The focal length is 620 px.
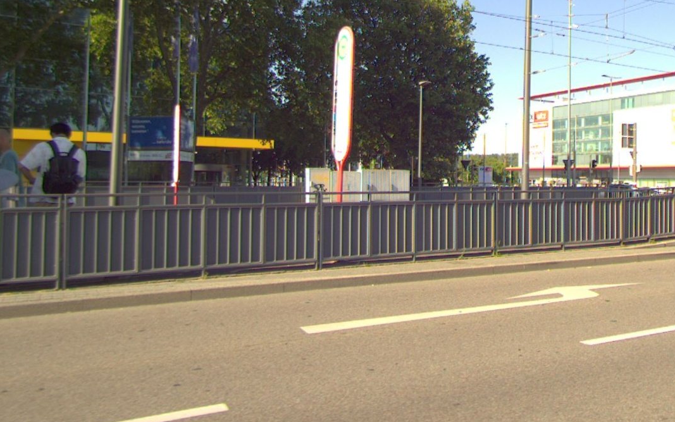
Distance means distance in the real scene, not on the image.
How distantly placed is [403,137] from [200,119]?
13069 millimetres

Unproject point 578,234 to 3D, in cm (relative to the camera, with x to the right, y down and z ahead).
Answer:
(402, 39, 1002)

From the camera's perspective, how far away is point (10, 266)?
22.6ft

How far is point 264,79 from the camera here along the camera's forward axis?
36.7 m

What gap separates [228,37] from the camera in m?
36.9

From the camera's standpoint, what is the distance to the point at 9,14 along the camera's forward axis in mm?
30588

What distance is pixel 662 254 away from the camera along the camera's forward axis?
394 inches

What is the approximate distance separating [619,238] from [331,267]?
5755 mm

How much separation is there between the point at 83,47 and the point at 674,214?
104 ft

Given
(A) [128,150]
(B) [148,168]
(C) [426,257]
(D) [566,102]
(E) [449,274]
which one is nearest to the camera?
(E) [449,274]

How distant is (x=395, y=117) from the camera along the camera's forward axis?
41.1 m

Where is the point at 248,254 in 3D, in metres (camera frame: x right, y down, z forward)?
(-1.03, 0.49, 7.81)

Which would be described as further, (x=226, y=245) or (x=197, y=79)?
(x=197, y=79)

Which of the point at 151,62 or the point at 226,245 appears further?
the point at 151,62

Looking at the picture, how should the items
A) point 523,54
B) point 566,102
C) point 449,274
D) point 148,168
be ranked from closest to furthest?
point 449,274 → point 523,54 → point 566,102 → point 148,168

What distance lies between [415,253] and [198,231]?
3.19 m

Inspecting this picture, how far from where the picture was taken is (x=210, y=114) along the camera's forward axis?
44401 mm

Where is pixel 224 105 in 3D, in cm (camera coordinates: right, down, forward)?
(-799, -736, 4598)

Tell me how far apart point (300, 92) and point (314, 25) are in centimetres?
374

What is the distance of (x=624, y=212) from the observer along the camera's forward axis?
10.5 m

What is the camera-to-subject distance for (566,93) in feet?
133

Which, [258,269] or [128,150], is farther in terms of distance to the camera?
[128,150]

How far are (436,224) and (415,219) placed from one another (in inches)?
14.4
